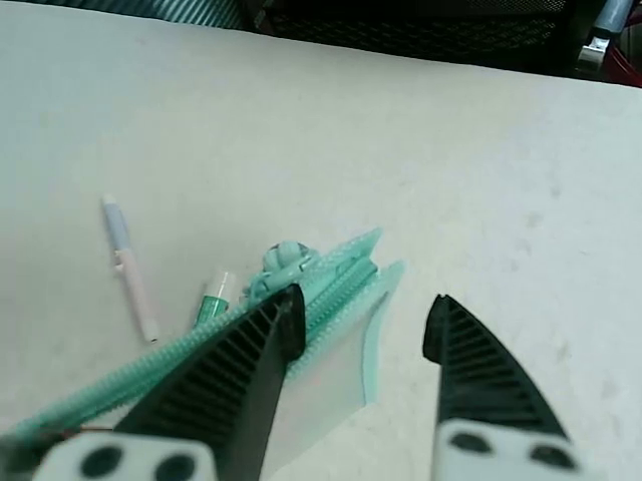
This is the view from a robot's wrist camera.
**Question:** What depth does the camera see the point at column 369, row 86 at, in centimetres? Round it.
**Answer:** Somewhere near 32 centimetres.

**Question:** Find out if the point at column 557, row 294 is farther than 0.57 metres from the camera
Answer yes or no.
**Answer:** No.

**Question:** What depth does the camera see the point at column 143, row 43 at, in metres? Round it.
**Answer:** About 0.33 metres.

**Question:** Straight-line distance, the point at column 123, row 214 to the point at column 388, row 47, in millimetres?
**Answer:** It's about 228 millimetres.

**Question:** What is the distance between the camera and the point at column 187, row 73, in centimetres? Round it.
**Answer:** Close to 33 centimetres.

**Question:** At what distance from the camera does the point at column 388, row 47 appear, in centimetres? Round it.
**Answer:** Roughly 35 centimetres from the viewpoint.

